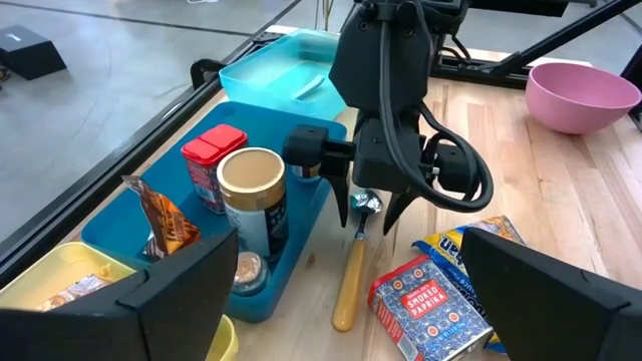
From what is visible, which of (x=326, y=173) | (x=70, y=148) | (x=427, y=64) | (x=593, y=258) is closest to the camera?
(x=427, y=64)

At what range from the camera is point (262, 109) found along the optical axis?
0.441 meters

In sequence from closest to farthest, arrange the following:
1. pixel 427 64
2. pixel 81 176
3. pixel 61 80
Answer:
pixel 427 64 < pixel 81 176 < pixel 61 80

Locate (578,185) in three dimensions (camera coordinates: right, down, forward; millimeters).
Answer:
(348, 1, 439)

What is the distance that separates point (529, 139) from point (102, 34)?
4.037 meters

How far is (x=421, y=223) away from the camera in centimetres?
38.8

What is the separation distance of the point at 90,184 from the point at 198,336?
0.421m

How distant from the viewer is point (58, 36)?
10.465 ft

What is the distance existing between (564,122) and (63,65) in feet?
11.549

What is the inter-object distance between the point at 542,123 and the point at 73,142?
244.0 centimetres

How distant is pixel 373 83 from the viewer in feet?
0.694

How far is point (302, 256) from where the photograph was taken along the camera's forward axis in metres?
0.353

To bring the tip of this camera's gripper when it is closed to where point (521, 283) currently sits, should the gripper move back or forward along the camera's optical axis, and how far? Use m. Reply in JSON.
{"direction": "back", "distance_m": 0.030}

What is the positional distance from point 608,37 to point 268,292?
4042 mm

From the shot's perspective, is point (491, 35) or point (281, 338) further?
point (491, 35)

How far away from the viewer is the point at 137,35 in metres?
3.269

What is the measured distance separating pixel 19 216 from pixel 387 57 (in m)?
2.097

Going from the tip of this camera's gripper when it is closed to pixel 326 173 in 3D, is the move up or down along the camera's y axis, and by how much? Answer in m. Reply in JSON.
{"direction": "up", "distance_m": 0.029}

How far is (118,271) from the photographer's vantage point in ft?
0.828

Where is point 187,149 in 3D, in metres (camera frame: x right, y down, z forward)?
(-0.138, -0.034, 0.328)

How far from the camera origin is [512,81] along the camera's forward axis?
62.6 cm

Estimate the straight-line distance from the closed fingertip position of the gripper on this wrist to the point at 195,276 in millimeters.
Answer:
52

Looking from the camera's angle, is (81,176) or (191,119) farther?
(81,176)

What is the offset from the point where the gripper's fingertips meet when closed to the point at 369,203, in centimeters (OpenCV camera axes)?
(4.6, 0.4, 29.1)

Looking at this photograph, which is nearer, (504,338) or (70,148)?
(504,338)

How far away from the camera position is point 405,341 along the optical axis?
260mm

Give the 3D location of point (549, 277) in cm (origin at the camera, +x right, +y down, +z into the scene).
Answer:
(5.0, 2.1, 7.1)
